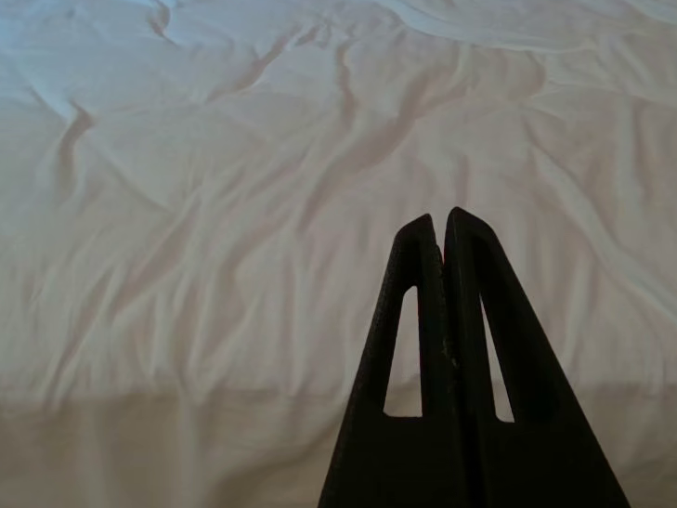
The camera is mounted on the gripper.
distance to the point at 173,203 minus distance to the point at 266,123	-8 centimetres
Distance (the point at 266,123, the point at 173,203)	13 centimetres
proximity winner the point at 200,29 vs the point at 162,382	The point at 162,382
